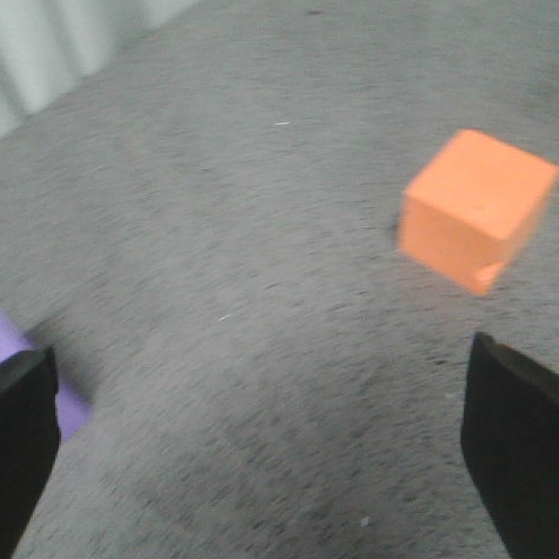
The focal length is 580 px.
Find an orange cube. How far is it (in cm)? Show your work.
Position in the image: (479, 208)
Endpoints: (434, 271), (507, 143)
Size in pixels = √((507 − 434)² + (271 − 143)²) = 147 px
Physical size ≈ 8.8 cm
Depth = focal length × physical size ÷ size in pixels = 580 × 8.8 ÷ 147 = 34.7 cm
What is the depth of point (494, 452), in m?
0.090
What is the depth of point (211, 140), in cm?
47.5
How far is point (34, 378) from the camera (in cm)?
8.7
